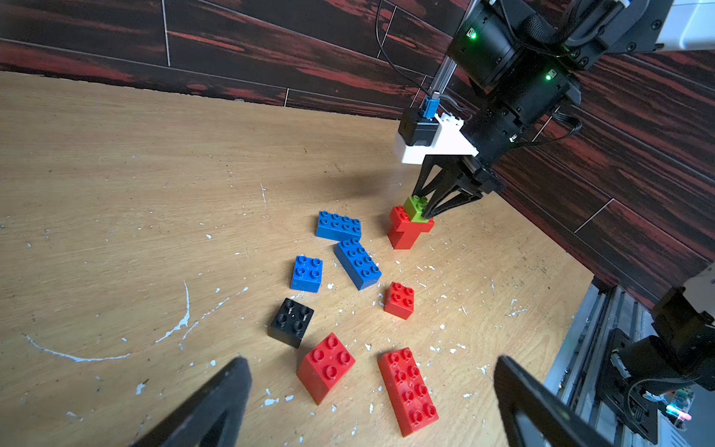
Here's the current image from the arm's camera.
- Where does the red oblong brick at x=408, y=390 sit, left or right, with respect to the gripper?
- right
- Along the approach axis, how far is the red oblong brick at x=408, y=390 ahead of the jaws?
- approximately 8.1cm
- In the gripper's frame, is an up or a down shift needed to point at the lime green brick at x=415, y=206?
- down
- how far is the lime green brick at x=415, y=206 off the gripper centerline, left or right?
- 7.3cm to the right
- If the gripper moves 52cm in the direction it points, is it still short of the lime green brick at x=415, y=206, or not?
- no
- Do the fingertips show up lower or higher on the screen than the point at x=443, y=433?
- higher
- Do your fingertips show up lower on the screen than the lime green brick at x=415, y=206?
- yes
